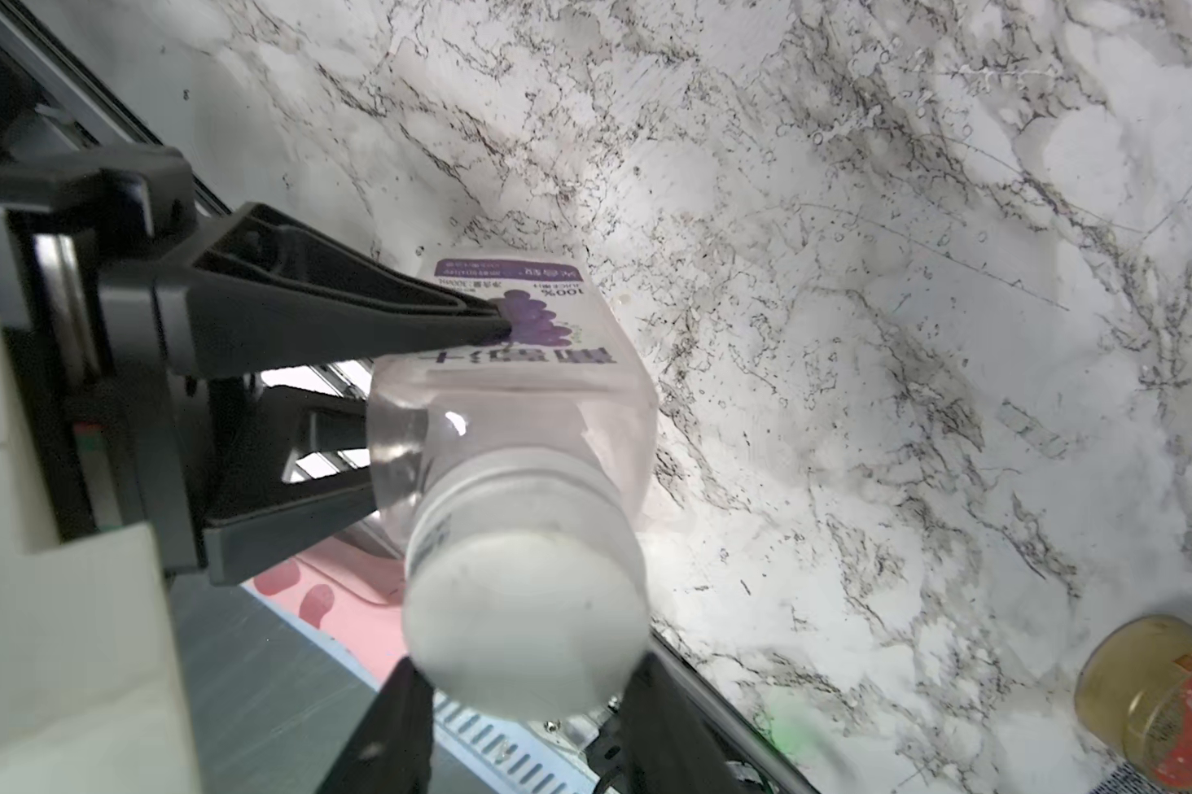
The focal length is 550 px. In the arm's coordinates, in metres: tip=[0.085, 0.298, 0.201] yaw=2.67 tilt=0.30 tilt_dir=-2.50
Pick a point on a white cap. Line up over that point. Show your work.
White cap: pixel (504, 654)
Spot straight below the gripper: (539, 692)
Error right in the picture ≈ -0.007 m
Error up in the picture ≈ 0.013 m
Picture right, in the arm's axes = (cos(yaw), sin(yaw)) = (cos(2.67), sin(2.67)) = (-0.891, 0.454)
Picture up, in the arm's axes = (-sin(yaw), cos(yaw)) = (-0.454, -0.891)
Move = error right × picture right + error up × picture up = -0.007 × (-0.891, 0.454) + 0.013 × (-0.454, -0.891) = (0.000, -0.015) m
Goal = tip + move = (0.085, 0.298) + (0.000, -0.015) = (0.085, 0.283) m
Length of the move = √(0.000² + (-0.015)²) = 0.015 m
Lined up already (within 0.02 m)? 0.015 < 0.02, so yes
